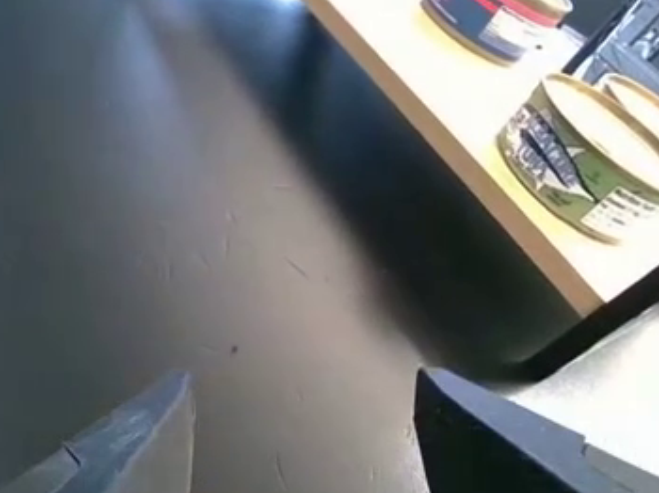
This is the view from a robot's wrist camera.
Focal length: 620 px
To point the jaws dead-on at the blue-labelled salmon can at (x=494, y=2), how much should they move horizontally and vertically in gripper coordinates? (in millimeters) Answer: right by 128 millimeters, then up by 88 millimeters
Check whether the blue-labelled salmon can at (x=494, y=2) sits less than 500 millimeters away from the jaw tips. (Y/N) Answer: Y
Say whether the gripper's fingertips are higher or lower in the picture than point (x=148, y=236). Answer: lower
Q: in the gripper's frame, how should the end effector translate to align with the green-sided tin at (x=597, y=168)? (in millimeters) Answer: right by 134 millimeters, then up by 14 millimeters
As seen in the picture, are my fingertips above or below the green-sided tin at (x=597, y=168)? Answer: below
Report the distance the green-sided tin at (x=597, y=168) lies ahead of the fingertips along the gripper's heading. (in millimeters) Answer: roughly 163 millimeters
